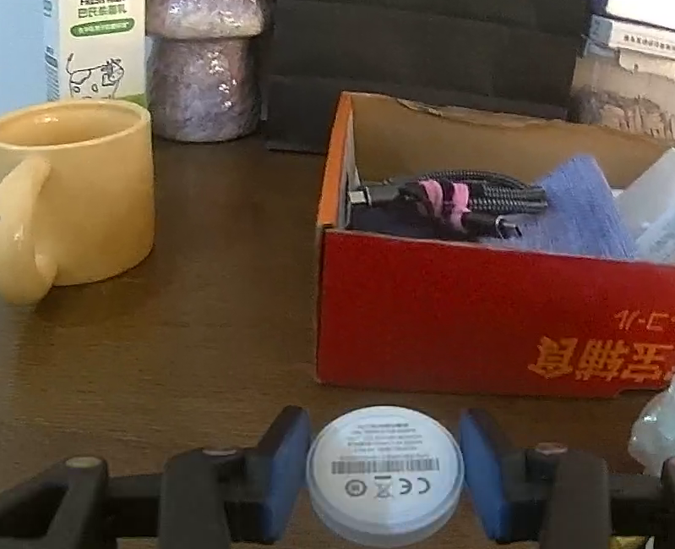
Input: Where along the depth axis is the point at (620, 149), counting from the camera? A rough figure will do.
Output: Its depth is about 17 in.
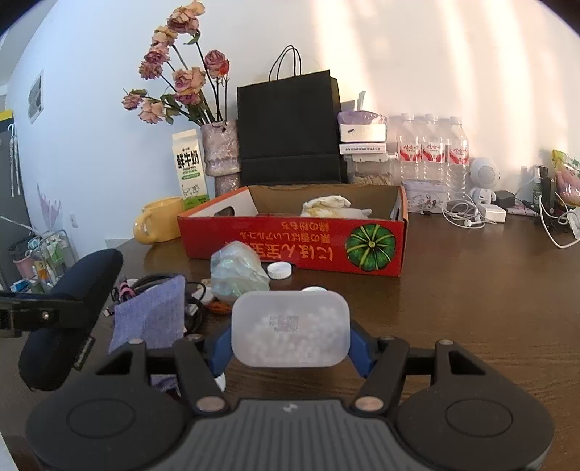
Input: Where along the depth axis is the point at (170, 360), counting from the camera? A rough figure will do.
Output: Its depth is about 3 in.
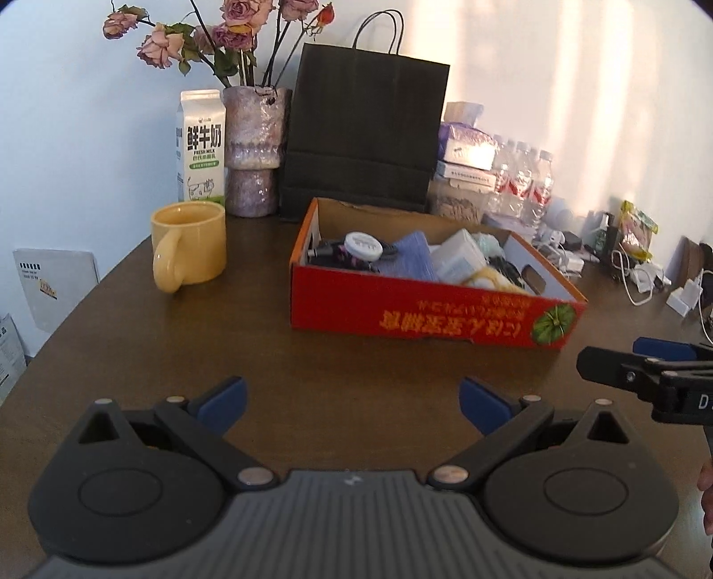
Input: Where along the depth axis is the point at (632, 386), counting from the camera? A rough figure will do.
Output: Its depth is about 5 in.
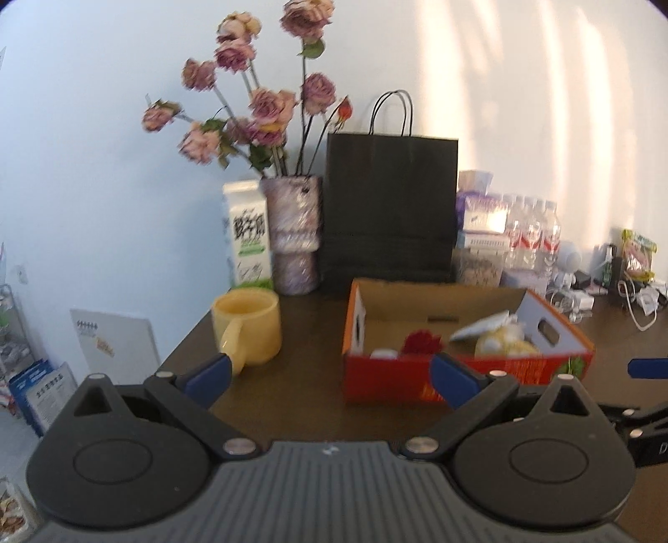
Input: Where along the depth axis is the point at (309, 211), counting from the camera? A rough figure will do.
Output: Its depth is about 23 in.
